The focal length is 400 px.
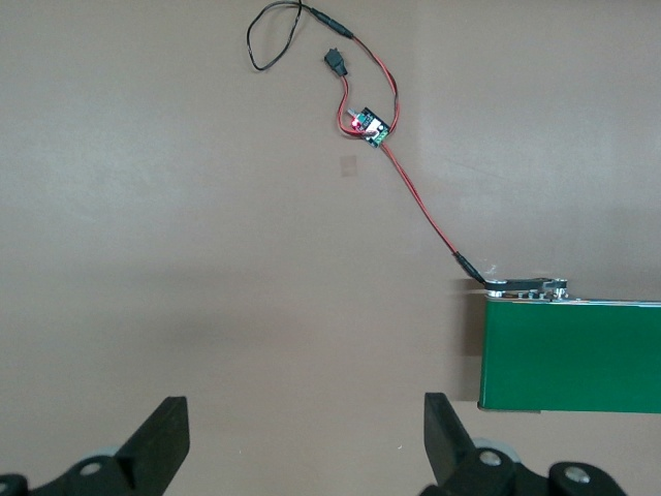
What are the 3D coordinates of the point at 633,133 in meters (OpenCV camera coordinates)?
(0.428, -0.169, 0.566)

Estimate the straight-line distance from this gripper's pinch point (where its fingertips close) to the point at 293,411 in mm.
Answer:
492

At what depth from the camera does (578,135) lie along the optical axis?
1.862ft

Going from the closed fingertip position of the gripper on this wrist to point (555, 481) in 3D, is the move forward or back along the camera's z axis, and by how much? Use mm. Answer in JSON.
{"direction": "back", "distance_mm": 68}

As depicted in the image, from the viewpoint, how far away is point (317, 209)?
0.584m

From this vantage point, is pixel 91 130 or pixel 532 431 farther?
pixel 532 431

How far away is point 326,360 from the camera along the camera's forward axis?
1.996 ft

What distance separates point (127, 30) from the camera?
561mm

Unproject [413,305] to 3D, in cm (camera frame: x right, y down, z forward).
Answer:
(11.9, 7.9, 59.8)

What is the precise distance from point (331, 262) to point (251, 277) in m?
0.120

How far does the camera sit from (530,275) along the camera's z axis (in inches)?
23.25

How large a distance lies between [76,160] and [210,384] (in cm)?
38.7

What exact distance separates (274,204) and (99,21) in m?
0.354

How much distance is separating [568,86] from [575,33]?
0.071m

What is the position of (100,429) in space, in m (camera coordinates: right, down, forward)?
(-0.366, 0.277, 0.622)

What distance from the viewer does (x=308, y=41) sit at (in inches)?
22.03

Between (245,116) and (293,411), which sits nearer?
(245,116)

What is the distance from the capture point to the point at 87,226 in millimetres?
590

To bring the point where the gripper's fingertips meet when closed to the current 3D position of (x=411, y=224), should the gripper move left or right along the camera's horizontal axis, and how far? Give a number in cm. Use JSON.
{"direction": "right", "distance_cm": 12.4}

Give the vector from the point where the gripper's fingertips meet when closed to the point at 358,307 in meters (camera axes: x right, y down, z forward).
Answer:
(0.048, 0.020, 0.435)

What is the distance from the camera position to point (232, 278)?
597 mm

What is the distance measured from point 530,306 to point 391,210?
0.227 m

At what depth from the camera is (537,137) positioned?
56.9cm

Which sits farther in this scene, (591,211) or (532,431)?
(532,431)

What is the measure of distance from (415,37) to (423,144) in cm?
14.7
